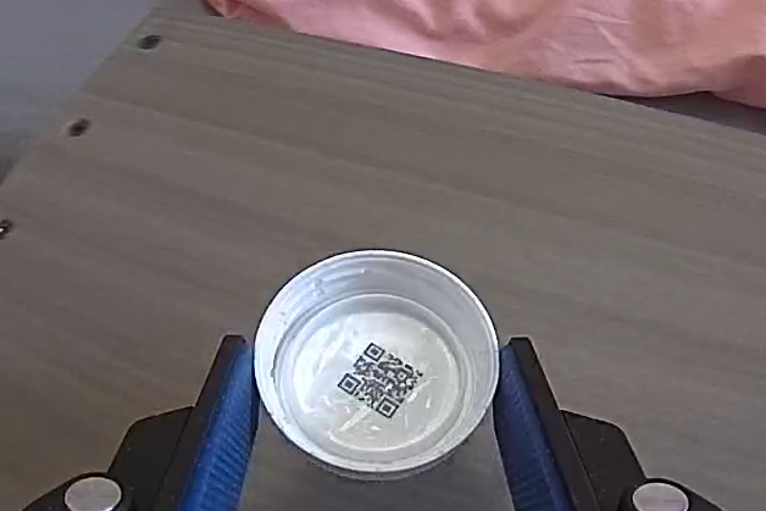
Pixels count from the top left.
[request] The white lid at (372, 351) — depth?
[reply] 4.7 in
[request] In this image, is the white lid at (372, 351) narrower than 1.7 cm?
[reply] No
